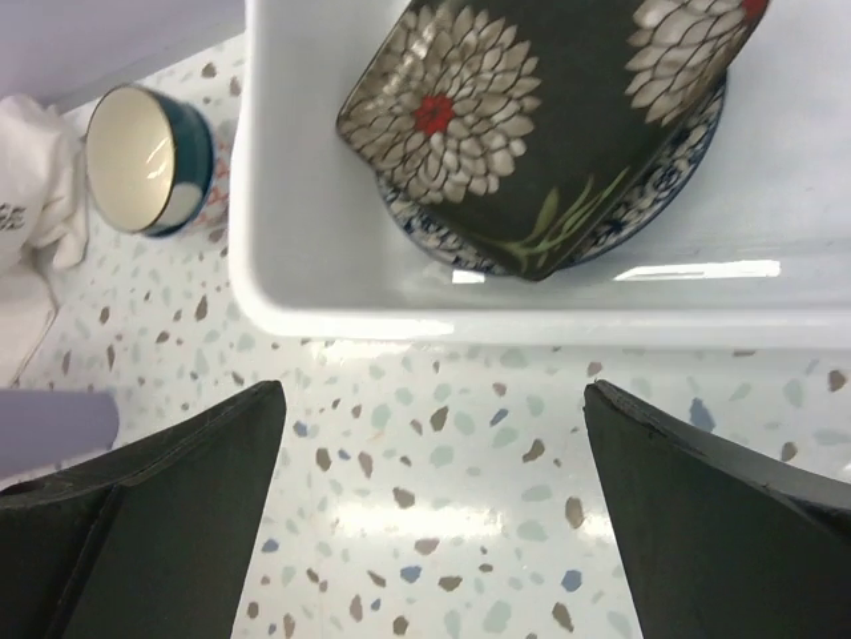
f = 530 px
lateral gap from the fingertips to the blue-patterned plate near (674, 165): right 0.128 m
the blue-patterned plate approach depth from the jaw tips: 0.161 m
